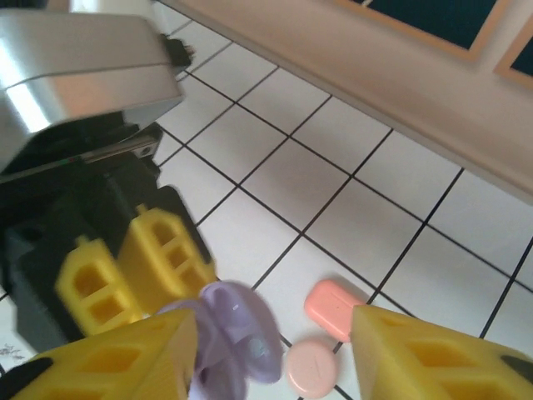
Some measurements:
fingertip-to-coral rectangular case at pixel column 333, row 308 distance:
23.9 centimeters
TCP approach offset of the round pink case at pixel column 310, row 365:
12.9 centimeters
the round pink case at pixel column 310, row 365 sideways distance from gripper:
3.7 centimeters right
